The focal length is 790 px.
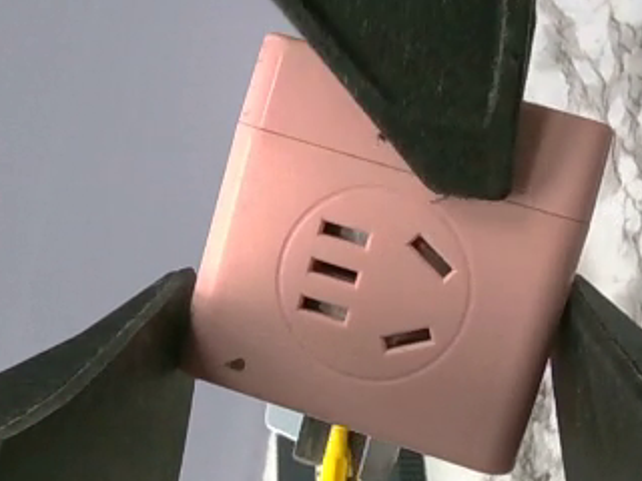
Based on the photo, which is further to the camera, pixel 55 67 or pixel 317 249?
pixel 55 67

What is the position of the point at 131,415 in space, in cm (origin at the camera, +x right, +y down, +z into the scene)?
(-2.6, 2.4, 11.3)

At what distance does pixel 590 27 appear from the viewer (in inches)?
20.57

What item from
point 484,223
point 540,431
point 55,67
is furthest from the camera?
point 55,67

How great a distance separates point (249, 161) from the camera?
128 mm

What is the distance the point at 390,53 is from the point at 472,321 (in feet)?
0.149

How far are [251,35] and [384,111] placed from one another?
697 mm

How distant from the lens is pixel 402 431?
13.1 cm

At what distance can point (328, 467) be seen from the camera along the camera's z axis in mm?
592

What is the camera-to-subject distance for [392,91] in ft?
0.354

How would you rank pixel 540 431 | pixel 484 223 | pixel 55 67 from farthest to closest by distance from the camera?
1. pixel 55 67
2. pixel 540 431
3. pixel 484 223

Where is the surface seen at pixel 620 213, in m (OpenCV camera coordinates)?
(0.185, -0.016, 0.469)

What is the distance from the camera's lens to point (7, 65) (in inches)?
25.58

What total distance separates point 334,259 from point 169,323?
0.093ft

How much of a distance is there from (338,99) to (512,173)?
3.0 centimetres

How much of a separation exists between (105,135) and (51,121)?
45 mm

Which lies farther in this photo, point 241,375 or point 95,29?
point 95,29

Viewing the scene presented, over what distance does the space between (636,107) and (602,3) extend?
90mm

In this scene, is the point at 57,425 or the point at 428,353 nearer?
the point at 57,425

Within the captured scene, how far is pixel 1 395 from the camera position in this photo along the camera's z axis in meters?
0.095

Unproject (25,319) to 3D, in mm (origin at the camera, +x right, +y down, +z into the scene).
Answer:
(-230, 61, 649)

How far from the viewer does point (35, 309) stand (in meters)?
0.654

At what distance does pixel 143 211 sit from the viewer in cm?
70.8
